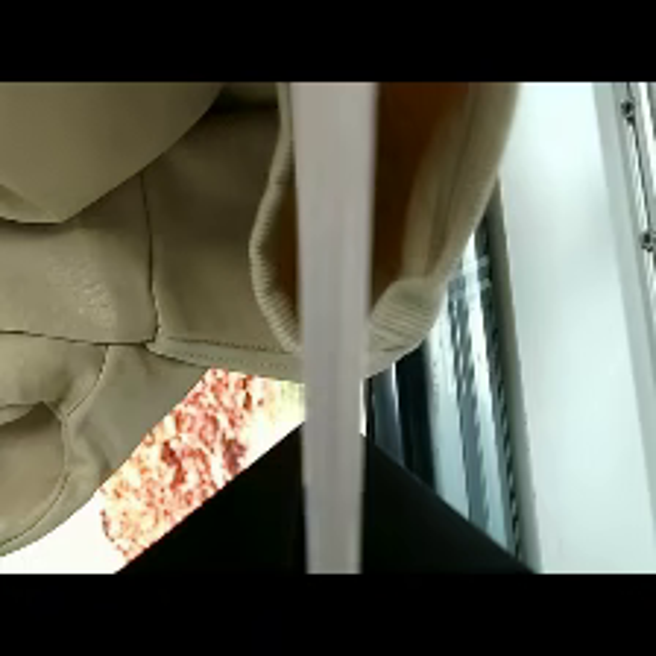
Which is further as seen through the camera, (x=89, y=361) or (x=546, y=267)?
(x=546, y=267)

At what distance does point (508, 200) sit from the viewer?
329mm

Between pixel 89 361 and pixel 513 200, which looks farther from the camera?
pixel 513 200

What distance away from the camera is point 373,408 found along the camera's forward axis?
30.3cm

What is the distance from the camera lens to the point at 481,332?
31.8cm

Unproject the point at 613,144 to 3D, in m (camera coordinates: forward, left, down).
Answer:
(0.347, -0.152, -0.096)

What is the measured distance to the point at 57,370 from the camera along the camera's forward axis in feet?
0.766

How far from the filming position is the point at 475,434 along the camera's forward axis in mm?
310

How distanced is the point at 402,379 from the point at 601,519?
4.37 inches

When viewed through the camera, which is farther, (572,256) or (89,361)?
(572,256)

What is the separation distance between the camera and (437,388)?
31.1 cm

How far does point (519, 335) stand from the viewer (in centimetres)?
32.1

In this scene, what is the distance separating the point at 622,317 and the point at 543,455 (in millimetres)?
78

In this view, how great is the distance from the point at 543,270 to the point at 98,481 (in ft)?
0.710

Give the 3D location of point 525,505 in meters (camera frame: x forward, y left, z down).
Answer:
(0.310, -0.097, 0.073)

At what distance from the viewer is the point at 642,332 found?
0.335 meters

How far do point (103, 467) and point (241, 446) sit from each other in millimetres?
57

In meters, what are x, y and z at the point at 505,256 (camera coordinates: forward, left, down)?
(0.325, -0.092, -0.038)

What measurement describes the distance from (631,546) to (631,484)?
2.7cm

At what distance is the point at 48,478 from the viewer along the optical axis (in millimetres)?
242

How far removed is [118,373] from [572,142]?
0.244 m
